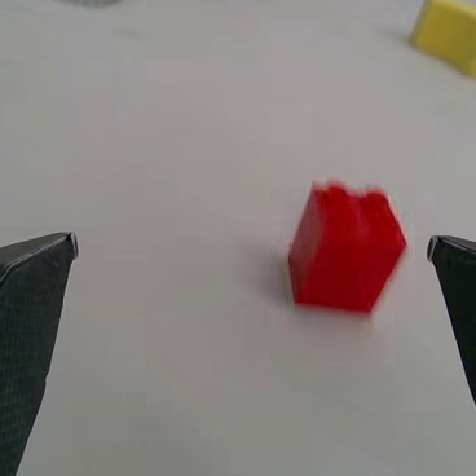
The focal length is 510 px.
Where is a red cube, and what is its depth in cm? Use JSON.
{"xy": [348, 245], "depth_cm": 17.0}
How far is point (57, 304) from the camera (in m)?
0.093
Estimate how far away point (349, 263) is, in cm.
17.5
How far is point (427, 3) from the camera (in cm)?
52.7
